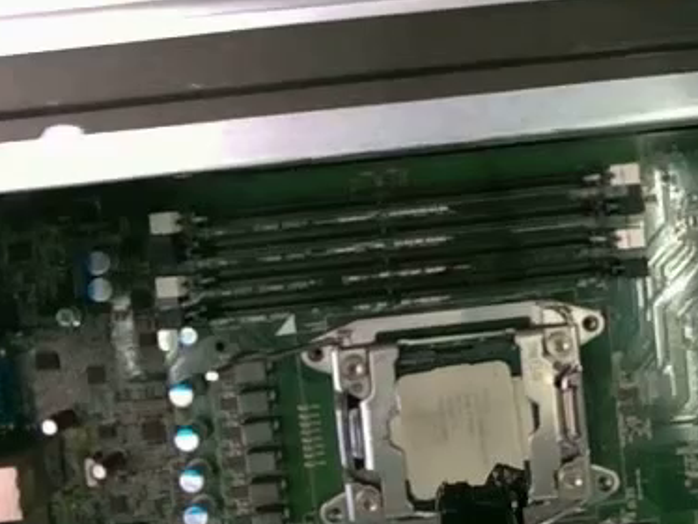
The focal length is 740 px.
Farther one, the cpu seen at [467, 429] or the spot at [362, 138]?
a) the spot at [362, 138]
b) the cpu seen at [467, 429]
b) the cpu seen at [467, 429]

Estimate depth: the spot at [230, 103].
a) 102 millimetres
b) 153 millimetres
a) 102 millimetres

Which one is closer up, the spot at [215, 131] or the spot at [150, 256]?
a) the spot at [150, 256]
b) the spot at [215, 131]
b) the spot at [215, 131]

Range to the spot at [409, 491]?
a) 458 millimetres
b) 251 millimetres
b) 251 millimetres

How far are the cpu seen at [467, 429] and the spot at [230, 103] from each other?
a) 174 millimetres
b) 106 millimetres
a) 174 millimetres

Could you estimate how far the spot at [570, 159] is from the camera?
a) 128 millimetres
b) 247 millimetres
b) 247 millimetres

